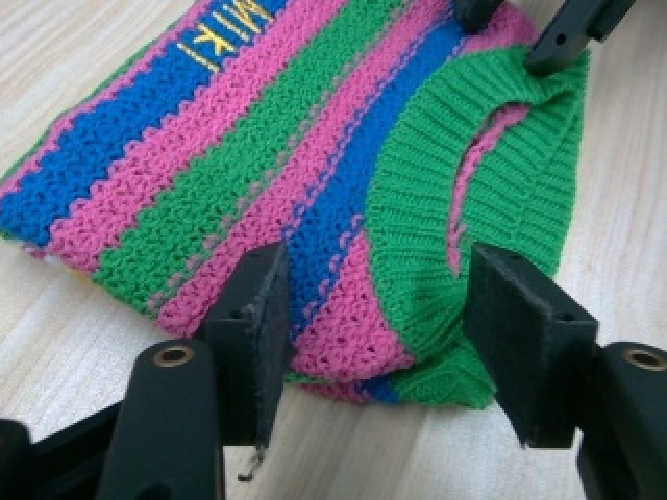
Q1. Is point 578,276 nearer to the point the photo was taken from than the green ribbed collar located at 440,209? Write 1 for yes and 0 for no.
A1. 0

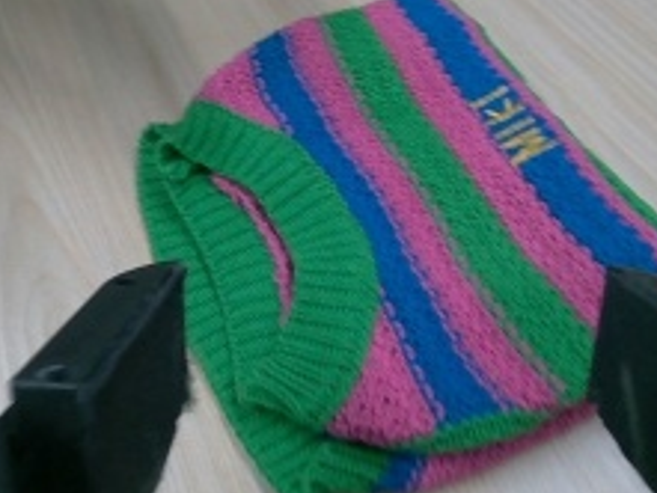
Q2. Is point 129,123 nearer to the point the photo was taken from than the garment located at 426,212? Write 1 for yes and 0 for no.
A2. 0

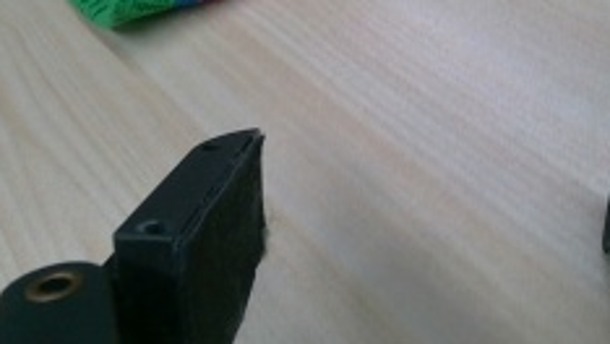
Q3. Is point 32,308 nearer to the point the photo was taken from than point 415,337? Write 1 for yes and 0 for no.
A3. 1

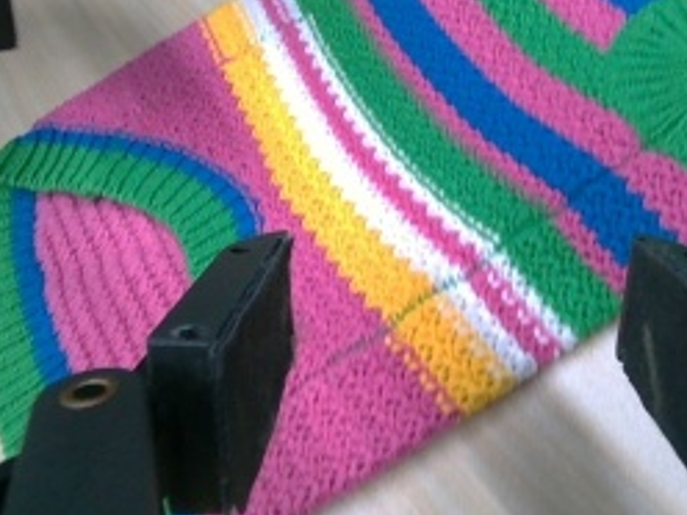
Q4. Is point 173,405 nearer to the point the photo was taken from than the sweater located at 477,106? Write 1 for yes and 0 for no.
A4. 1

